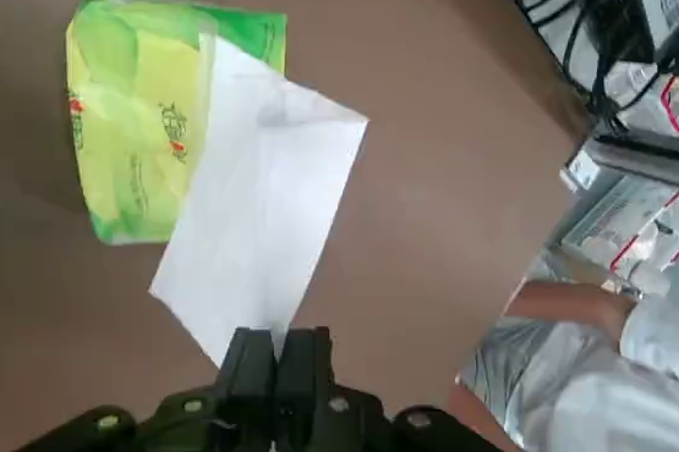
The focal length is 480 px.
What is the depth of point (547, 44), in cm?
43.5
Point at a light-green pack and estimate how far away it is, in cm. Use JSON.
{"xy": [131, 138], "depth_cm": 23.7}
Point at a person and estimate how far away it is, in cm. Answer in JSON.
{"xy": [602, 395], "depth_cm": 86.9}
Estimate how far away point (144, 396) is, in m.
0.354
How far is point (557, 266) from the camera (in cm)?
116.8
